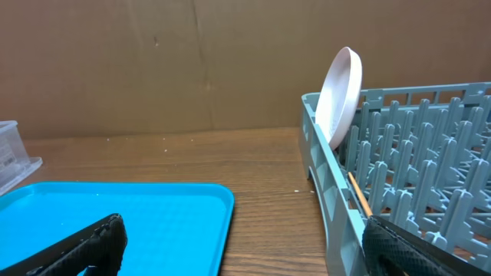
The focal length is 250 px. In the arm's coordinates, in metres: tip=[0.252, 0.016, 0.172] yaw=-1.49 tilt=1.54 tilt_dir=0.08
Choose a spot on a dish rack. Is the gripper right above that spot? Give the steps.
Dish rack: pixel (435, 208)
Spot straight below the gripper: below the image
Offset right in the image ≈ 0.230 m
Offset up in the image ≈ 0.175 m
Image right, in the arm's axes = (cos(yaw), sin(yaw)) = (cos(-1.49), sin(-1.49)) = (0.081, -0.997)
Image up, in the arm's axes = (-sin(yaw), cos(yaw)) = (0.997, 0.081)
Move = offset right × image right + offset up × image up = 0.230 × (0.081, -0.997) + 0.175 × (0.997, 0.081) = (0.193, -0.215) m
Target = tip + move = (0.252, 0.016) + (0.193, -0.215) = (0.445, -0.199) m
Length of the move = √(0.193² + (-0.215)²) = 0.289 m
Lined up (within 0.02 m)? 0.289 ≥ 0.02, so no
